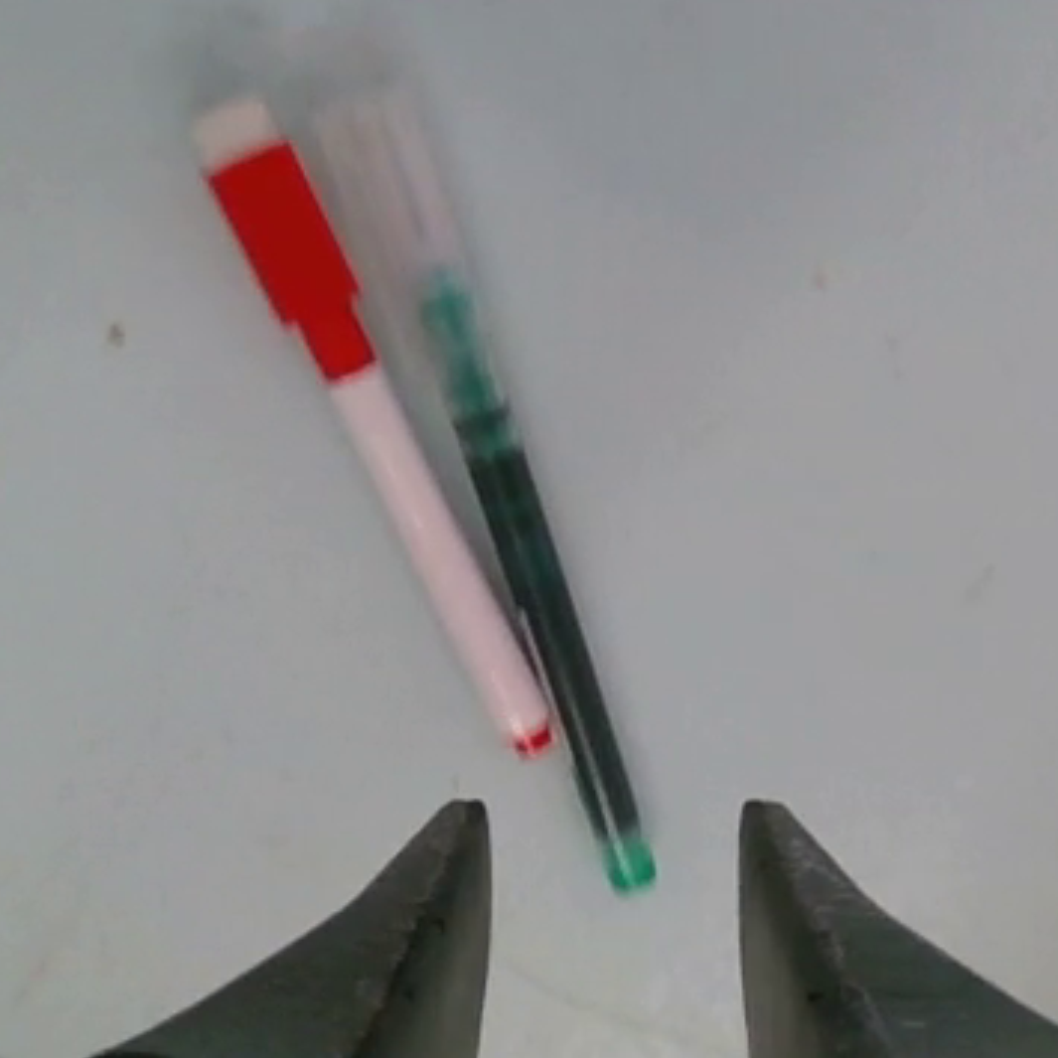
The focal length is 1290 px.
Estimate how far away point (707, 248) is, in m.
0.215
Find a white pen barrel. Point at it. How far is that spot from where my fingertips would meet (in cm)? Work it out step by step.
Where the fingertips would meet: pixel (613, 826), depth: about 14.9 cm
White pen barrel: pixel (368, 403), depth: about 19.6 cm
Forward = object depth - fingertip depth = 19.6 - 14.9 = 4.7 cm
Right of the fingertips: about -3.8 cm
Down from the fingertips: about -5.9 cm
Distance = sqrt(forward^2 + right^2 + down^2) = sqrt(4.7^2 + (-3.8)^2 + (-5.9)^2) = 8.4 cm
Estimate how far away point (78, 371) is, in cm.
18.9
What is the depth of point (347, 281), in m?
0.189
